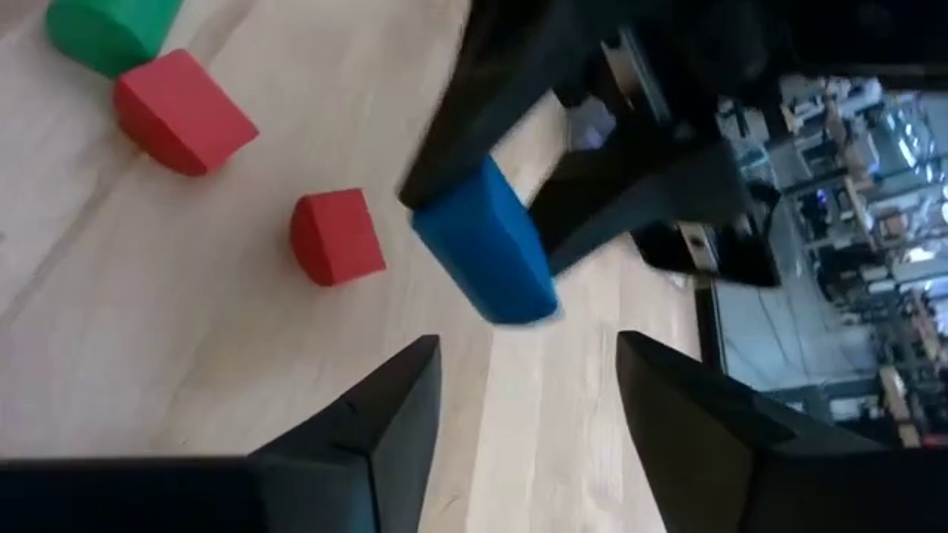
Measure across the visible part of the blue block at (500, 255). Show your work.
Physical span: about 3.4 cm
Edges: (450, 191), (547, 316)
Apparent span = sqrt((547 - 450)^2 + (316 - 191)^2) = 158 px
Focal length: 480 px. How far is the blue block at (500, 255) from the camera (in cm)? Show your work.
Depth = focal length * physical span / apparent span = 480 * 3.4 / 158 = 10.3 cm
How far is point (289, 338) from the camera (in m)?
0.192
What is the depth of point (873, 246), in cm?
336.4
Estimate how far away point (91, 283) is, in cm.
15.0
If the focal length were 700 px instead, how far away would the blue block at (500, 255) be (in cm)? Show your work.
Depth = focal length * physical span / apparent span = 700 * 3.4 / 158 = 15.1 cm
